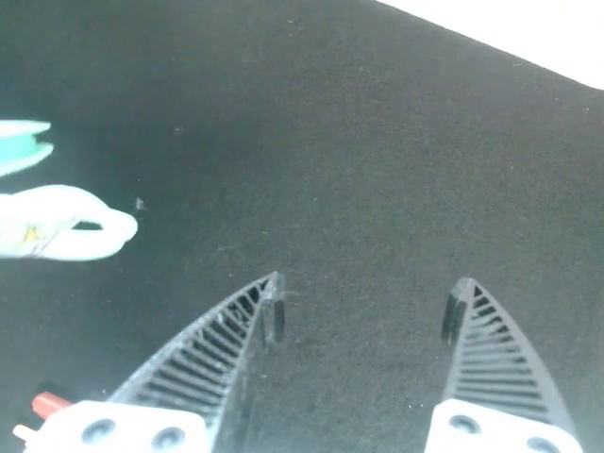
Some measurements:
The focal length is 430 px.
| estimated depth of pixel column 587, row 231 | 11.5 inches. |
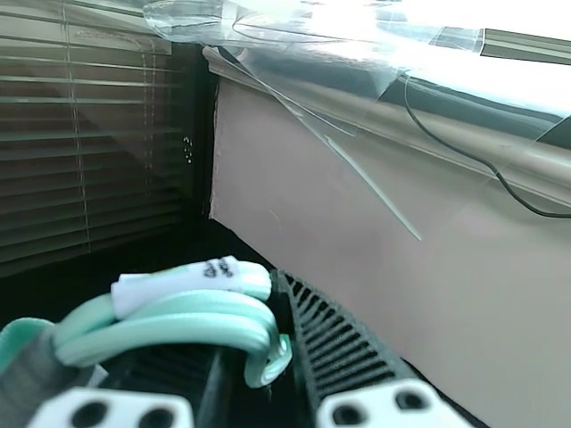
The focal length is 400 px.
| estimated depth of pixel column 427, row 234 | 16.2 inches. |
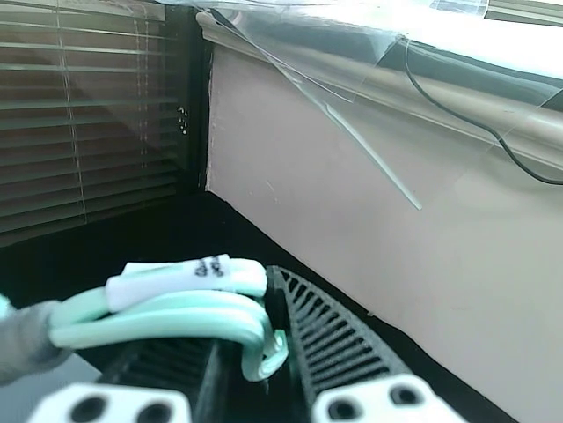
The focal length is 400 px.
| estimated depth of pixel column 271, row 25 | 15.9 inches. |
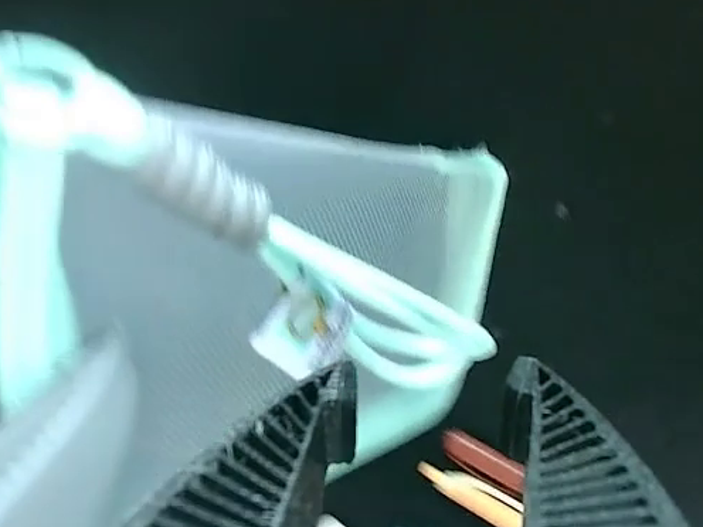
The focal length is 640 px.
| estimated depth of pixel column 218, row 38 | 18.0 inches. |
